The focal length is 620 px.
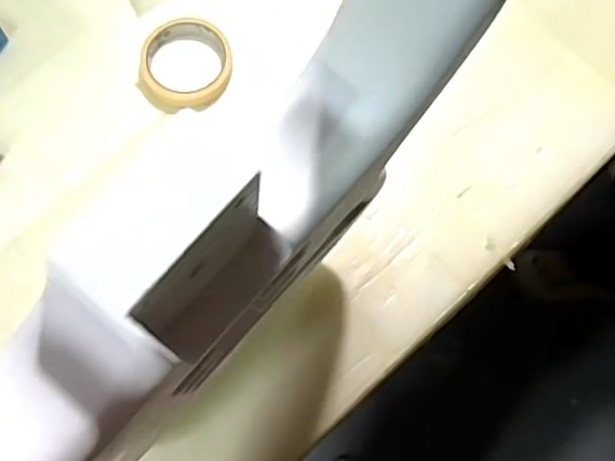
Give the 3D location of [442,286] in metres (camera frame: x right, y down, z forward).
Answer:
(0.117, 0.054, 0.573)

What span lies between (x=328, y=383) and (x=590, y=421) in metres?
0.896

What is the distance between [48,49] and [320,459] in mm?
859

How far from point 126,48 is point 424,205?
0.344 meters

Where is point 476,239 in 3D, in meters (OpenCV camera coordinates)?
(0.149, 0.012, 0.591)

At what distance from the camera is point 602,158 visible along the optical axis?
0.631 meters

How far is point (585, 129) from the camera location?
25.09 inches

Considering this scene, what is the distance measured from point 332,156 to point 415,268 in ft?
1.158

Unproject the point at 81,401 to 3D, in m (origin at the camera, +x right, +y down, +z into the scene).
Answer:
(-0.065, 0.049, 0.168)

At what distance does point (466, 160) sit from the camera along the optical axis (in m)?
0.629

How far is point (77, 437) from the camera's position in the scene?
164 millimetres

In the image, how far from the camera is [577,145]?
2.075ft

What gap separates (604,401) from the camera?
1240 mm

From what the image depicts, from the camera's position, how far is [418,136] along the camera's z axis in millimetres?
632

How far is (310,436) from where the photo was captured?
52.0cm

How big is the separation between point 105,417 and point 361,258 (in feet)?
1.388

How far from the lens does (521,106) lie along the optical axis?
65.2cm

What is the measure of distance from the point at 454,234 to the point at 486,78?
173 mm
